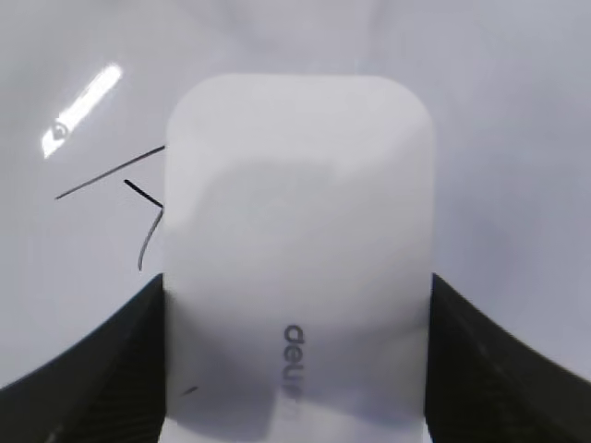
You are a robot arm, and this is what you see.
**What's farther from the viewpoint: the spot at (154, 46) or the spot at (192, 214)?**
The spot at (154, 46).

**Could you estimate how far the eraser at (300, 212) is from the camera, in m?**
0.100 m.

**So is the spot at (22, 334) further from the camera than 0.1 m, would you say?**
Yes.

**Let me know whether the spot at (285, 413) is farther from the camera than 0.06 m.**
Yes.

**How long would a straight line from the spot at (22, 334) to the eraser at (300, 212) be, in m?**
0.227 m.

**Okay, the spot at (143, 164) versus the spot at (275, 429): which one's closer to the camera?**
The spot at (275, 429).

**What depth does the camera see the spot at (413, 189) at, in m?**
0.100 m.

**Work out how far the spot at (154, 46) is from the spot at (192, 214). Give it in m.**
0.168 m.

